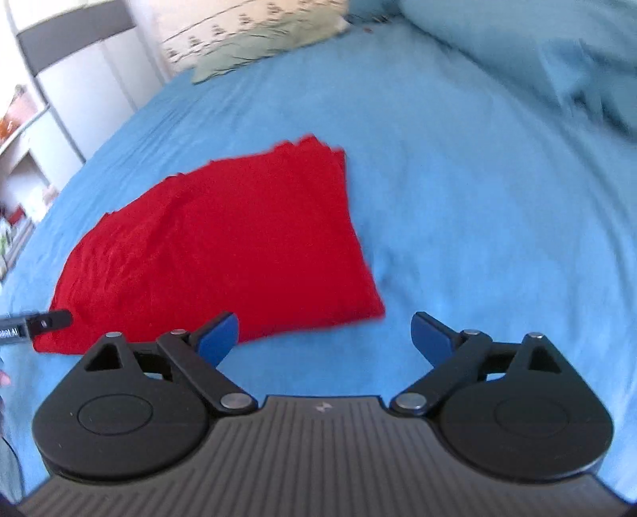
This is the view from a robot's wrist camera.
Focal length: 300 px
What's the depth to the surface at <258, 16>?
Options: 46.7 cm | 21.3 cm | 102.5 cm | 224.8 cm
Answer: 102.5 cm
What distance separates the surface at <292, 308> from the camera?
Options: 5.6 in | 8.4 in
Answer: 8.4 in
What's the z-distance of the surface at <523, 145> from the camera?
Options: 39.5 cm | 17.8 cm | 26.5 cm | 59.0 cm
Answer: 26.5 cm
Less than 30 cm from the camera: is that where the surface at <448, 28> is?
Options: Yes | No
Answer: No
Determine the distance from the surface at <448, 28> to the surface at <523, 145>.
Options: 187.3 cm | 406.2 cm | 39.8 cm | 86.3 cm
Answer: 39.8 cm
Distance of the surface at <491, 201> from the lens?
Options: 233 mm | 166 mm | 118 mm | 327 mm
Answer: 233 mm
